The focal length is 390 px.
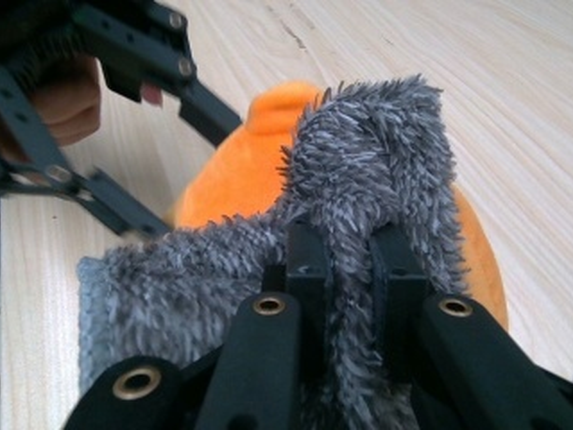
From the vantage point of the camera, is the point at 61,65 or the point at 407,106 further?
the point at 61,65

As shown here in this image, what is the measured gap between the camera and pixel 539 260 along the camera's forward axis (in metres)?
0.227

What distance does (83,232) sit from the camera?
0.811 feet

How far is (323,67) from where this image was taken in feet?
1.148

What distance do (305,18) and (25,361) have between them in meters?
0.376

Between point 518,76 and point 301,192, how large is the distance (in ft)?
1.112

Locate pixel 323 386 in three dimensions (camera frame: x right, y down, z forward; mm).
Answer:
(8, 35, 79)

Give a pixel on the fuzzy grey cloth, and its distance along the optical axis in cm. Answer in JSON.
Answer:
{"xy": [369, 162], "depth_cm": 9.2}

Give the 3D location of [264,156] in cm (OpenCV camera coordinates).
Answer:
(-0.7, -1.9, 12.7)

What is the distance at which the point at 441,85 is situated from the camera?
1.087 feet

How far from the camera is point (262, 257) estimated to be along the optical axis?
94 mm

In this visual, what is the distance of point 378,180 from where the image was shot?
0.091 metres

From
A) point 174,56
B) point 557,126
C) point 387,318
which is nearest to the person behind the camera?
point 387,318

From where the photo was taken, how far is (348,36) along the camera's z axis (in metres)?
0.381

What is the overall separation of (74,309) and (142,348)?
15.7cm

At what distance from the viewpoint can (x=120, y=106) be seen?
12.63 inches

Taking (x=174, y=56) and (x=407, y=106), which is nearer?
(x=407, y=106)
